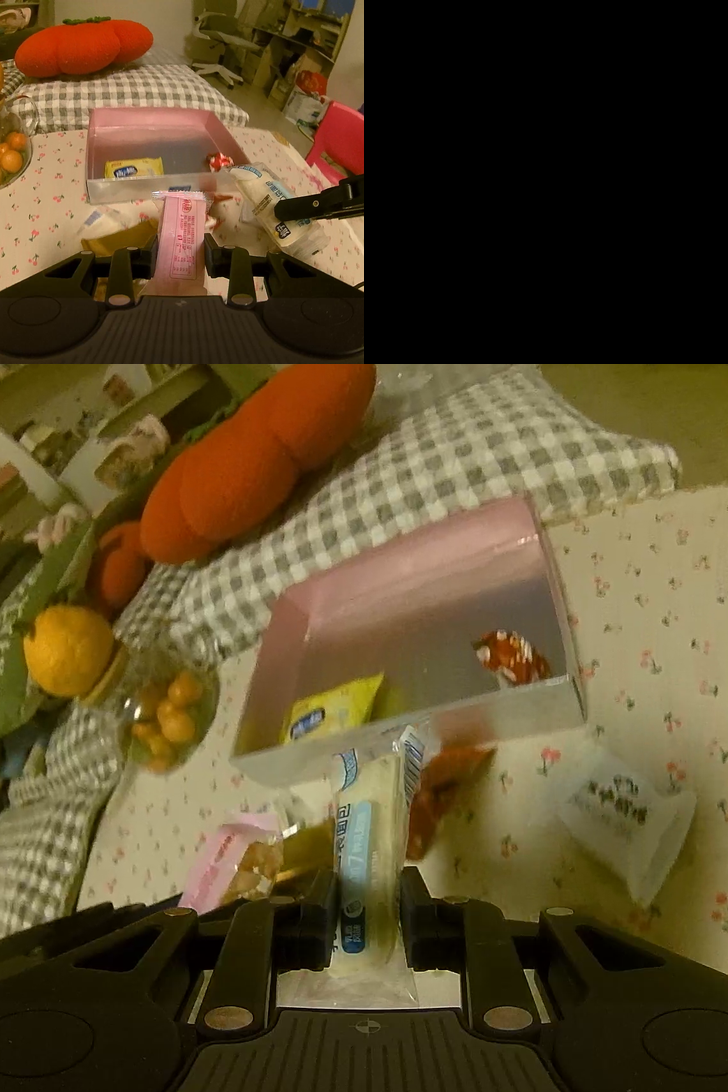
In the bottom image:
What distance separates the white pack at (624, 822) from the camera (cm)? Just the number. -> 20.0
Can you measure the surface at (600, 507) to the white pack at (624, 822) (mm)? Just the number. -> 290
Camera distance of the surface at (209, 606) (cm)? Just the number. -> 51.5
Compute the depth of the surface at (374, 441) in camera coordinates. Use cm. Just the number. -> 49.2
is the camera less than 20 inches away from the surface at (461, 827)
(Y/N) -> Y
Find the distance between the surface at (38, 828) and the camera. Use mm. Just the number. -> 525
